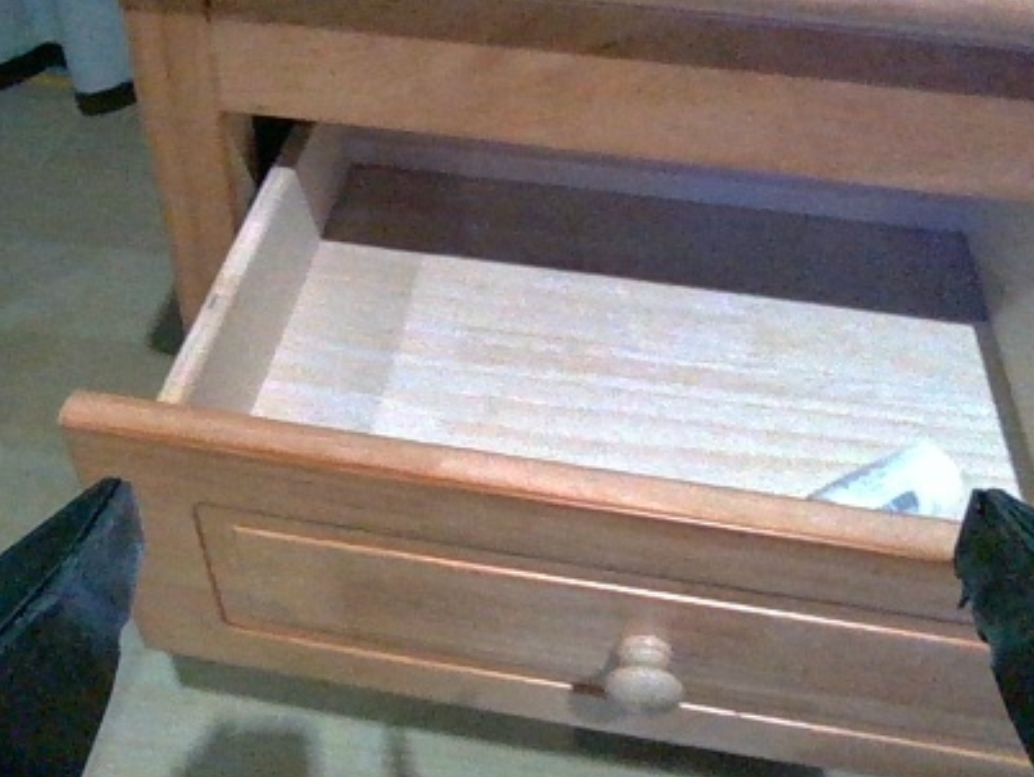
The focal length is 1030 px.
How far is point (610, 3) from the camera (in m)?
0.362
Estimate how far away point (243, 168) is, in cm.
45.6
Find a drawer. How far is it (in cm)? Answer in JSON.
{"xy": [495, 423], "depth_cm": 46.7}
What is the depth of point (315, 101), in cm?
41.7
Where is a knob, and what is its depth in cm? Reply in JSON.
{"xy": [644, 685], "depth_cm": 32.8}
